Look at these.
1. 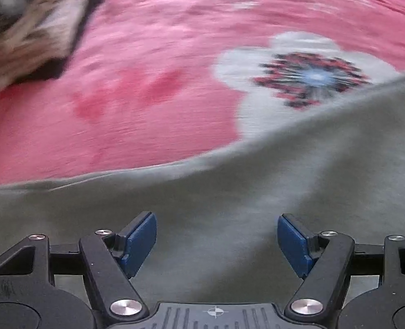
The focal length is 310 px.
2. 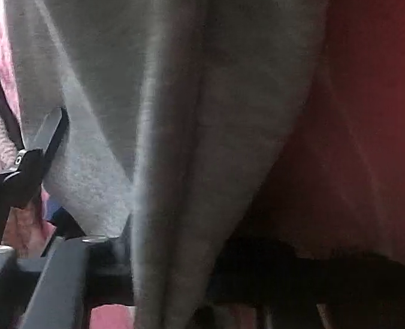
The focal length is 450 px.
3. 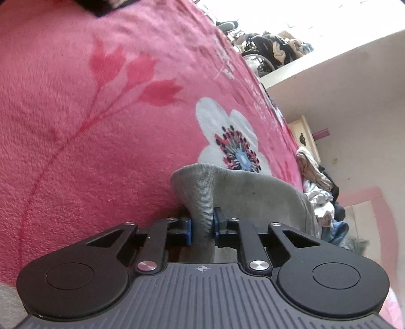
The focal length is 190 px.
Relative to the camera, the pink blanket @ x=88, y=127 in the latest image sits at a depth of 4.8 in.
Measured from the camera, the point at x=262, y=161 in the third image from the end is 8.1 in away.
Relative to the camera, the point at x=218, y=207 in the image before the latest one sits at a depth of 3.4 in.
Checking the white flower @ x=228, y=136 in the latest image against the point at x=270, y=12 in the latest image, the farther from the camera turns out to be the point at x=270, y=12 in the latest image.
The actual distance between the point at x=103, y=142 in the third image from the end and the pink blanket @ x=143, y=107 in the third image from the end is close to 2.2 in.
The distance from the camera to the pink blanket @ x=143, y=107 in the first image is 11.3 in.
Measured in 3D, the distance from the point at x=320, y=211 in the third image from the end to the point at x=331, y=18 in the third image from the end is 15.5 in.
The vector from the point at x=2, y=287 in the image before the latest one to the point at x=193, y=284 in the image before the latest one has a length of 1.5 in.
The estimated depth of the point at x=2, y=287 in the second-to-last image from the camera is 2.9 in.
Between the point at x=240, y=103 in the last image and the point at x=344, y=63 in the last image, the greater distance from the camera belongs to the point at x=344, y=63 in the last image.
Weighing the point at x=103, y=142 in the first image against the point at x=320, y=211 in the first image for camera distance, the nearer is the point at x=320, y=211 in the first image.
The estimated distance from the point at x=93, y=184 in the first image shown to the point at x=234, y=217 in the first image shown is 3.8 in.
